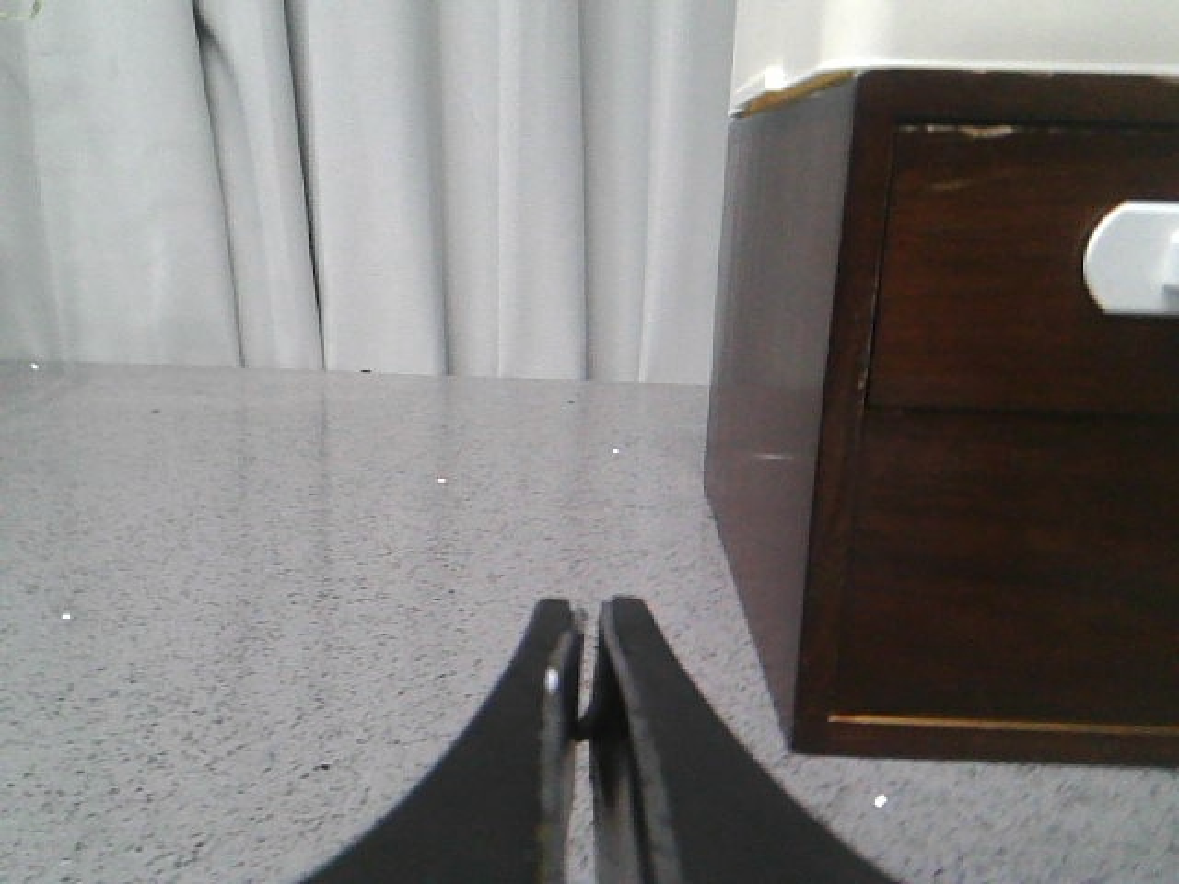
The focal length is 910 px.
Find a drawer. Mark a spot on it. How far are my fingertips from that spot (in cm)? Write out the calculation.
Where the fingertips would meet: pixel (587, 663), depth ≈ 11.6 cm
Drawer: pixel (988, 317), depth ≈ 26.1 cm
Forward = object depth − fingertip depth = 26.1 − 11.6 = 14.5 cm
Right of the fingertips ≈ 11.4 cm
Down from the fingertips ≈ -5.8 cm
Total distance = √(forward² + right² + down²) = √(14.5² + 11.4² + (-5.8)²) = 19.3 cm
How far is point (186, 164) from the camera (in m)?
0.753
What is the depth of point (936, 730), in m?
0.293
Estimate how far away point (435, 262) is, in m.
0.772
